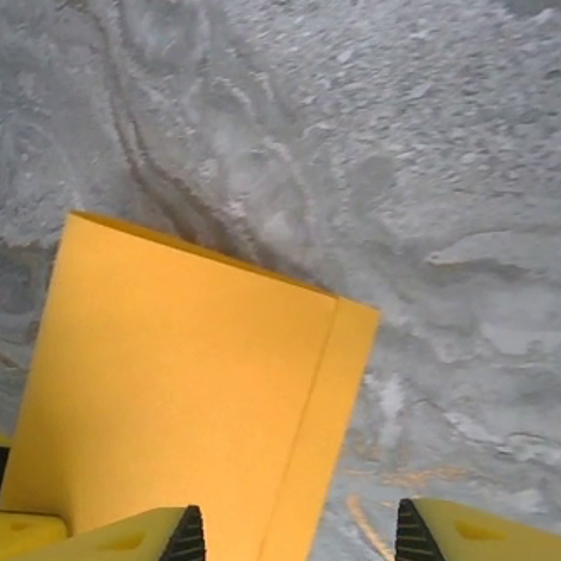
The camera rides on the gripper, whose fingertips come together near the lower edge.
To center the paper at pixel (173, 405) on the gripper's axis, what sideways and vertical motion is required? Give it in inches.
1.2 inches to the left, 1.1 inches down.
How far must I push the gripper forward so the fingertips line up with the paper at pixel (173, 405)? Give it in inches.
Roughly 2.8 inches.
